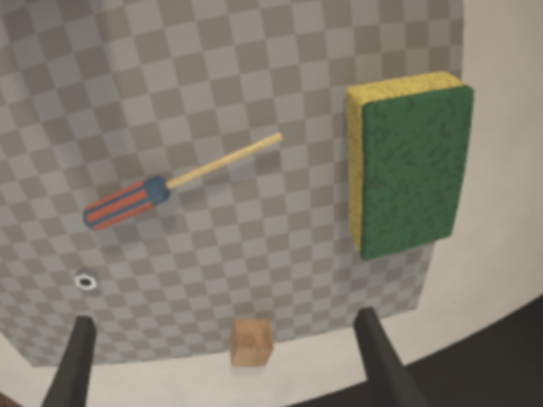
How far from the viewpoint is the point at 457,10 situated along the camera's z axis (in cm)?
16.4

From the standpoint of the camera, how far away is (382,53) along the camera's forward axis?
0.561 feet

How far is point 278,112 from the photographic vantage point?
0.587 ft

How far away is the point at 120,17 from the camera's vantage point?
0.451 ft

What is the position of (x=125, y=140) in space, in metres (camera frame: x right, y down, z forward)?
(-0.069, -0.030, 0.171)

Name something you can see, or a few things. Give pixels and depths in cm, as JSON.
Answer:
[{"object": "block", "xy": [249, 343], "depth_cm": 25.2}, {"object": "nut", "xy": [87, 281], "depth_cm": 21.7}, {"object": "sponge", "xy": [406, 160], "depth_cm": 17.7}, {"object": "screwdriver", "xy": [155, 190], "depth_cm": 17.6}]

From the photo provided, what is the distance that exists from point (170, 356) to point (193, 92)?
0.216 m

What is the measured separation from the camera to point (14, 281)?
0.211 metres

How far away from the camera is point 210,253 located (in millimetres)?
223

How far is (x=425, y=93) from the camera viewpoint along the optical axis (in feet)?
0.526

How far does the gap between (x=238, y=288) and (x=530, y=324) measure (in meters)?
0.552

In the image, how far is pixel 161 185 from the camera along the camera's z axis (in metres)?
0.177

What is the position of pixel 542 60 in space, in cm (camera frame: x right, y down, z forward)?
(17.6, -8.4, 19.0)
